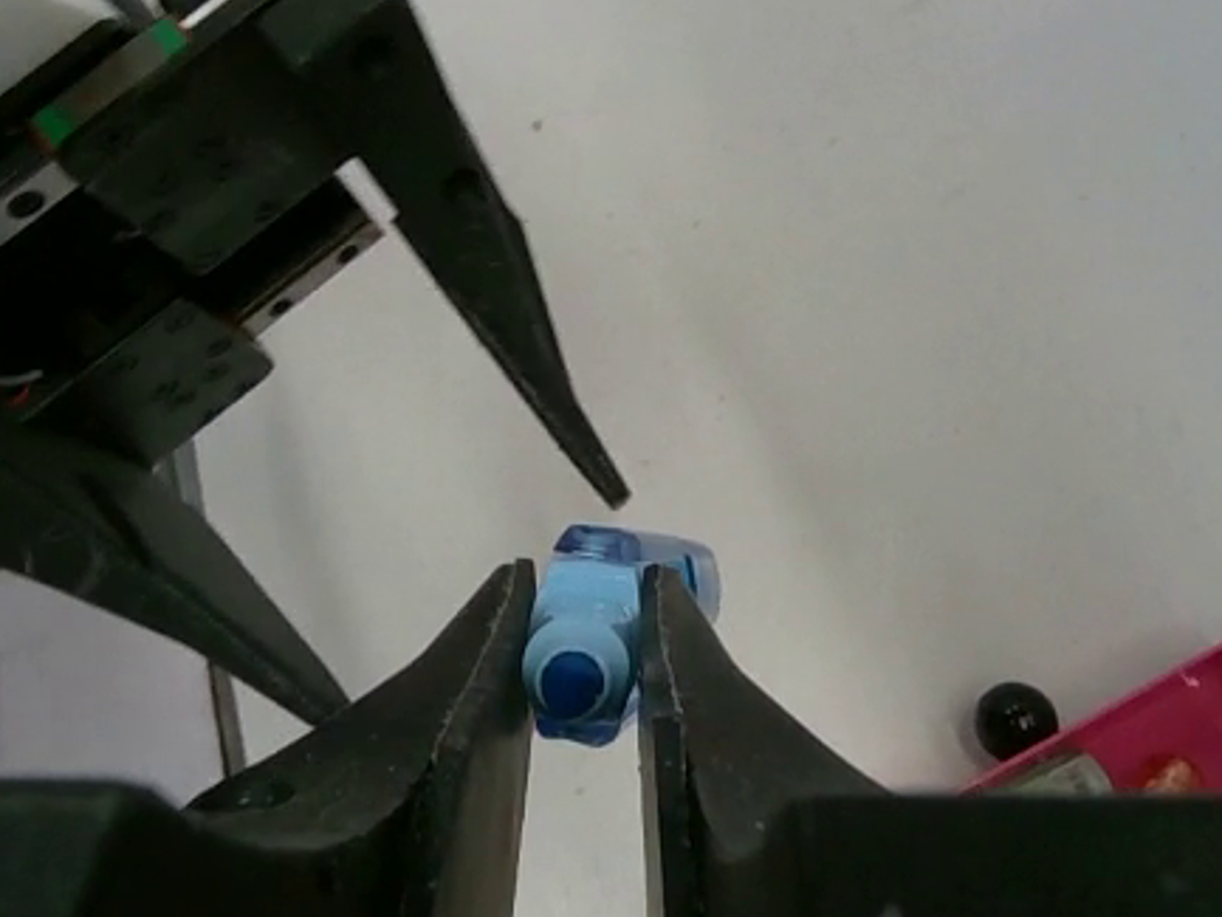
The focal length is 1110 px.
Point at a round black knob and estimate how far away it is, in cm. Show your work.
Location: (1017, 715)
Edges: (976, 735), (1047, 700)
Size in pixels = √((1047 − 976)² + (735 − 700)²) = 79 px
Actual size ≈ 2.9 cm
Distance = focal length × actual size / size in pixels = 1110 × 2.9 / 79 = 40.7 cm
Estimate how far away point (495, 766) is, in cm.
9.4
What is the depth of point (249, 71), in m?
0.181
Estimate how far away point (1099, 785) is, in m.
0.397
